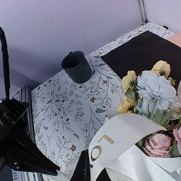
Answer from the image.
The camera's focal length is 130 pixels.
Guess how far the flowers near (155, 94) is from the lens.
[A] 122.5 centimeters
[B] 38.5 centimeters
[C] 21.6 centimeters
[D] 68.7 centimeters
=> [C]
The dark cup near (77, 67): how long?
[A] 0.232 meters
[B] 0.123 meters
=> [B]
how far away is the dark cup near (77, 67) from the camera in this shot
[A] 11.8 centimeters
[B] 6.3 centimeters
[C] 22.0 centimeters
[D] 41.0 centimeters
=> [D]
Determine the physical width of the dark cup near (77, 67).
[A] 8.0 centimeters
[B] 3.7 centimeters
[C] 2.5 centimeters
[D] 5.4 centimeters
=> [A]
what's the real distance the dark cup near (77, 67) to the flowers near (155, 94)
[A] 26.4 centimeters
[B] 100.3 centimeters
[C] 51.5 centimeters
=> [A]
